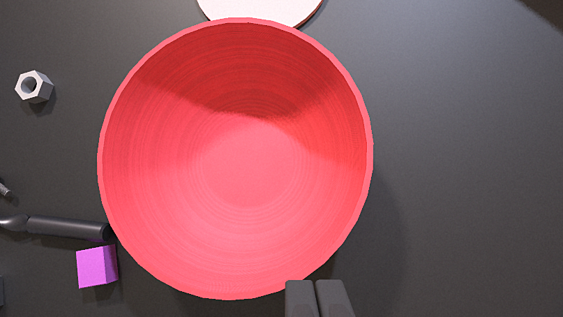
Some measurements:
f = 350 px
### What left/right and up/down correction puts the bowl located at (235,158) dead ahead of the jaws? In centimetres, please. Leave out the unit. Use signs: + is left and down.
[3.9, -3.1]

### whats the distance to the block from the gripper fingers
In centimetres, please. Leave out the unit.
16.0

### I need the distance from the fingertips to the nut located at (29,84). In centimetres, please. Leave out the unit.
25.5

### I need the approach-axis distance from the fingertips to the bowl. In centimetres, please. Leave out the unit.
11.2

### Give the straight-line distance between the spot at (477,23) and the tool tip. In centimetres, please. Leave out the unit.
19.7

### how much to nudge the hand left or right for the spot at (286,144)
In centimetres, please. Leave out the unit. Count left as positive.
0.6

### Teleop check: in the wrist view, should I jog up or down to line up with the spot at (286,144), and how far? In centimetres, please. Leave out the unit. Use signs: + is down.
-4.0

